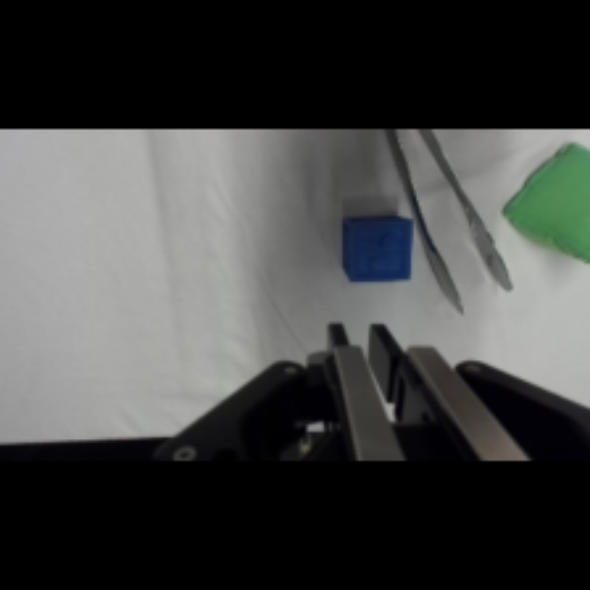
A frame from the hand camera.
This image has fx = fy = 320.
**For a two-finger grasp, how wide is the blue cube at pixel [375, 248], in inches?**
Around 2.4in

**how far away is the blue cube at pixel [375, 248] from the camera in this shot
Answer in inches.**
Around 11.6in

